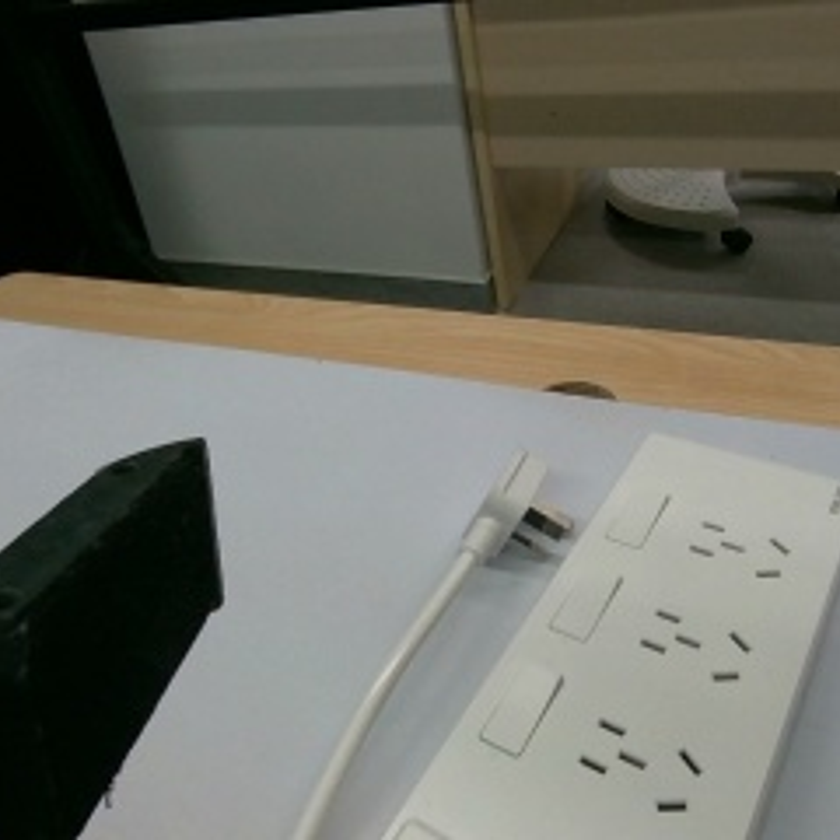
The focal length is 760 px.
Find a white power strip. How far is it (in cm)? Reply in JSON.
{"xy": [617, 740], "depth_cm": 22.0}
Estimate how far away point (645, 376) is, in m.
0.434
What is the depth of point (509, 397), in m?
0.399
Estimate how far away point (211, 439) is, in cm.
40.4
